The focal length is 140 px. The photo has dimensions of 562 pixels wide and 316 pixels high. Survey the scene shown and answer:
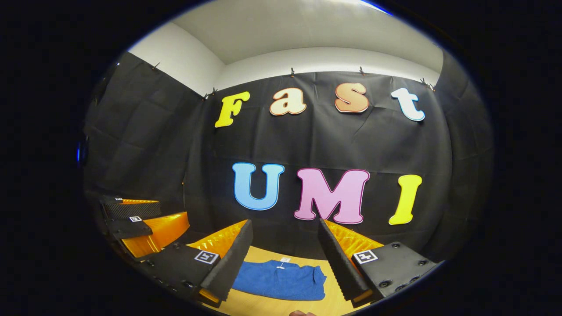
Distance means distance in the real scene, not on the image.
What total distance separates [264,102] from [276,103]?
0.09 m

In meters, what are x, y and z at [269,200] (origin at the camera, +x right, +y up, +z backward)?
(-0.069, -0.229, -0.716)

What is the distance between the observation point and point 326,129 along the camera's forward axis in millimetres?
656

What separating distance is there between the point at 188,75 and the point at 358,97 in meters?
1.73

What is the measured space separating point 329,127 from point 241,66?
1.38 meters

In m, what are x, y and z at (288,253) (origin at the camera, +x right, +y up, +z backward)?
(0.031, -0.598, -0.649)

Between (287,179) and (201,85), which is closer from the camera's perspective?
(287,179)

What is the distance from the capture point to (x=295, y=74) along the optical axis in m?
0.77

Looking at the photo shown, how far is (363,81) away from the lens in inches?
23.50

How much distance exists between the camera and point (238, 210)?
2.562 feet

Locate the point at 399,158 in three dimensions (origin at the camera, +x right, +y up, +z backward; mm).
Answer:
(562, 21, -497)

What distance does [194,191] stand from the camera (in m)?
0.76

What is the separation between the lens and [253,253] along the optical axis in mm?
657

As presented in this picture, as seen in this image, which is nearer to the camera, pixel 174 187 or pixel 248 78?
pixel 174 187

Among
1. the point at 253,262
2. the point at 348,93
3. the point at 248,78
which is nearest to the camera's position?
the point at 253,262

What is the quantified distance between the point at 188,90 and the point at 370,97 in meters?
1.36

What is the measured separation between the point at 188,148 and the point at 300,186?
2.540 ft

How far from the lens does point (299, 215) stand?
0.66m

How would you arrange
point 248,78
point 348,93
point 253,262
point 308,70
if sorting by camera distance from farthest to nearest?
point 248,78 > point 308,70 > point 348,93 > point 253,262

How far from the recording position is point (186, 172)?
29.83 inches

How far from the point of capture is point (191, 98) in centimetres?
85.3

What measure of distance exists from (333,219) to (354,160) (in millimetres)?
332
